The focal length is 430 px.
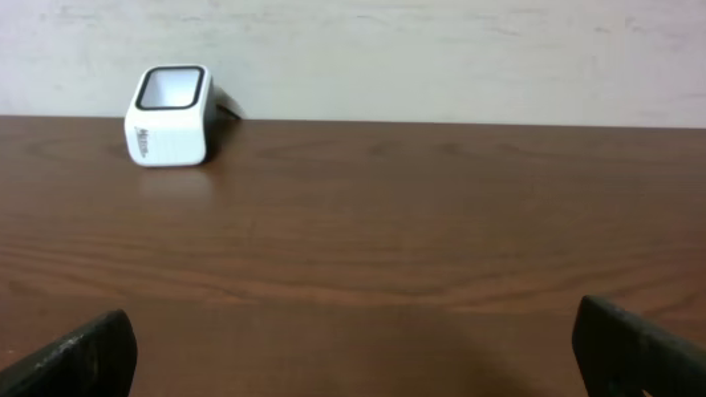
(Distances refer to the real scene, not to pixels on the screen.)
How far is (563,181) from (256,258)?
332 millimetres

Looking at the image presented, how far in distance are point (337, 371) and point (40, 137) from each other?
0.539 m

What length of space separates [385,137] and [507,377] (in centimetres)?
35.0

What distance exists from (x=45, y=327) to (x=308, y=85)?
1.327ft

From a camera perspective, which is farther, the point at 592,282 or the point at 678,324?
the point at 592,282

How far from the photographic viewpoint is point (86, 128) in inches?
23.20

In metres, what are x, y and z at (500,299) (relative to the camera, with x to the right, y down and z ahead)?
(0.109, 0.074, 0.321)

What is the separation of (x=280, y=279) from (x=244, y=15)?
363 mm

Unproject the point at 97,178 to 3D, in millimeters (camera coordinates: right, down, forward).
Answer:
(-286, -22, 473)

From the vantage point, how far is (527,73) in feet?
1.828

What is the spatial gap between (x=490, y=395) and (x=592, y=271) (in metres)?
0.153

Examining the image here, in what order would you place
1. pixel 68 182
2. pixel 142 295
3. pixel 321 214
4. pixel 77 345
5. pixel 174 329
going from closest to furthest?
pixel 77 345, pixel 174 329, pixel 142 295, pixel 321 214, pixel 68 182

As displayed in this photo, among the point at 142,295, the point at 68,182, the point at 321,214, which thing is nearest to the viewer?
the point at 142,295

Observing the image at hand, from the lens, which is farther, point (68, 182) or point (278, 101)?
point (278, 101)

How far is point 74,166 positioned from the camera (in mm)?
497

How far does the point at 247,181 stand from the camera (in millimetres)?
467

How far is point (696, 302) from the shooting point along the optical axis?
0.320 m

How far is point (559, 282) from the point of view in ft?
1.103

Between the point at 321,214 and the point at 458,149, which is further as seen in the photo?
the point at 458,149

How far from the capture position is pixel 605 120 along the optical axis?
1.922ft

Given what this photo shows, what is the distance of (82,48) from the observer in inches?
22.41

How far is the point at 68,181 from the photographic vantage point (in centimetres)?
46.7

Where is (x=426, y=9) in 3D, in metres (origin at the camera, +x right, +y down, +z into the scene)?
(0.090, -0.230, 0.520)
